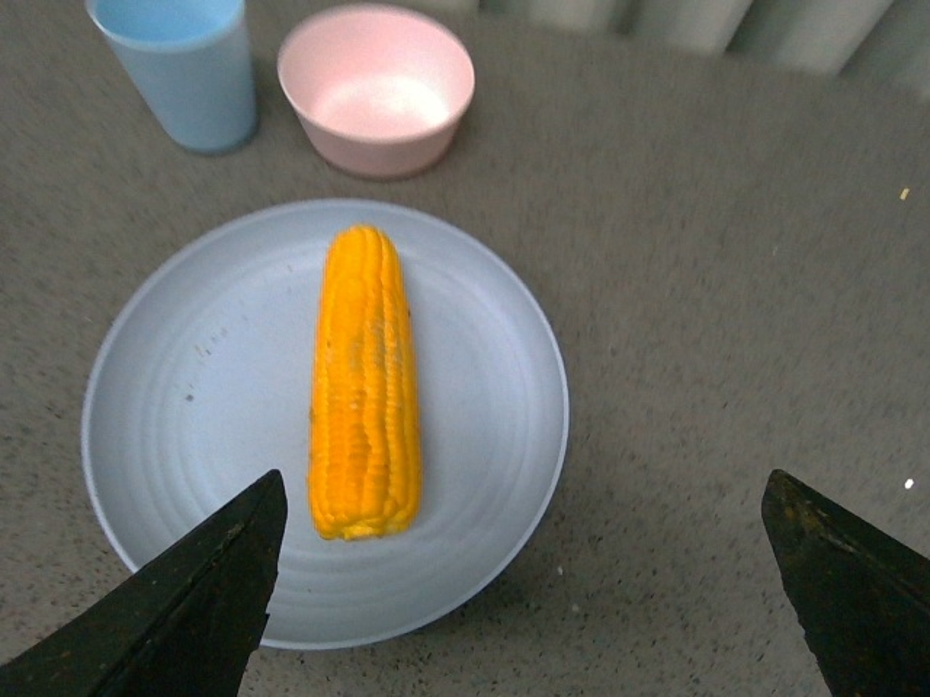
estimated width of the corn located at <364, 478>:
4.7 centimetres
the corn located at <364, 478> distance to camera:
23.5 centimetres
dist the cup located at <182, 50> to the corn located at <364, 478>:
24.3 centimetres
